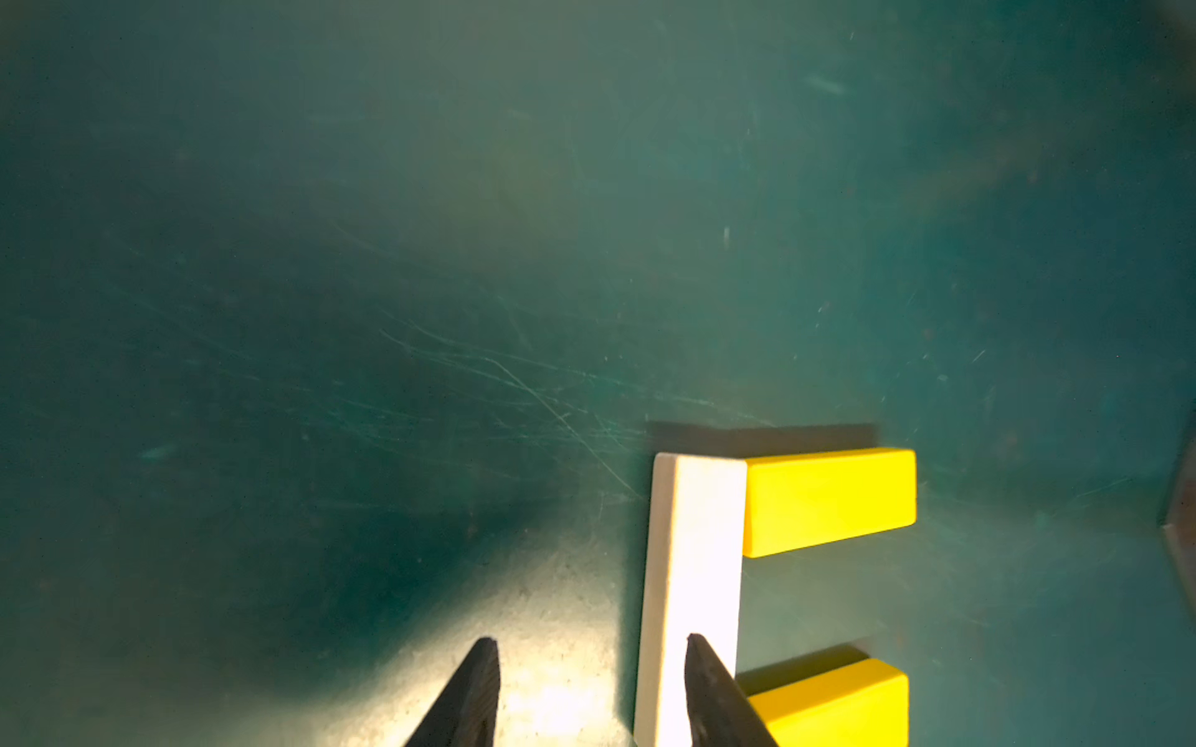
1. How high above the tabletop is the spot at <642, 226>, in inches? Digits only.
0.0
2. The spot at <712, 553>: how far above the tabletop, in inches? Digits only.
0.7
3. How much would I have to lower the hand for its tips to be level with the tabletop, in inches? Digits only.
1.1
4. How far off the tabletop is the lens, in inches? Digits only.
4.6
